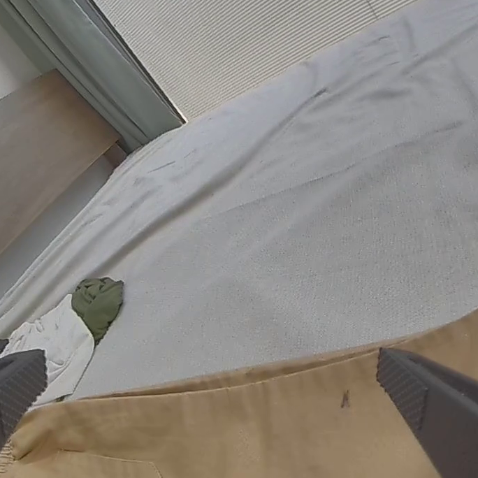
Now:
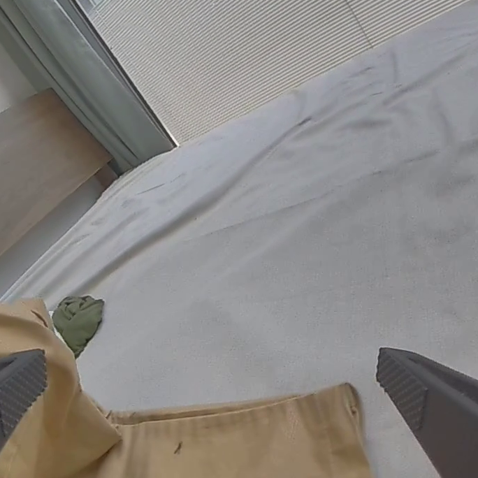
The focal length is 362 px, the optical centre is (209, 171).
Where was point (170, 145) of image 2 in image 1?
[178, 121]
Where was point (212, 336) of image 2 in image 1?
[241, 316]
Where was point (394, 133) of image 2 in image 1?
[416, 103]
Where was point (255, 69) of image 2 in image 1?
[263, 41]
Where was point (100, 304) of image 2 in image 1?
[121, 286]
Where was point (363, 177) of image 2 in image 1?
[388, 148]
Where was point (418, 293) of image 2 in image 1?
[456, 268]
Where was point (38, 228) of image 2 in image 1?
[50, 210]
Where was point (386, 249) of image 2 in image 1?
[419, 223]
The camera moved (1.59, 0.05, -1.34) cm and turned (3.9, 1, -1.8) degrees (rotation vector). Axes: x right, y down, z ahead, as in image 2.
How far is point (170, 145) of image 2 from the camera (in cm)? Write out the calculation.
Same point in image 1: (178, 121)
Lens distortion: small
With the camera's turn undone = (178, 121) rotated by (-3.9, -1, 1.8) degrees = (173, 145)
Shift in x = 173 - 170 = 3 px, too small to triangulate
Depth ≈ 137.6 cm
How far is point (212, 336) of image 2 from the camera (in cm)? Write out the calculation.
Same point in image 1: (241, 316)
Lens distortion: too large to triangulate
Depth ≈ 31.4 cm
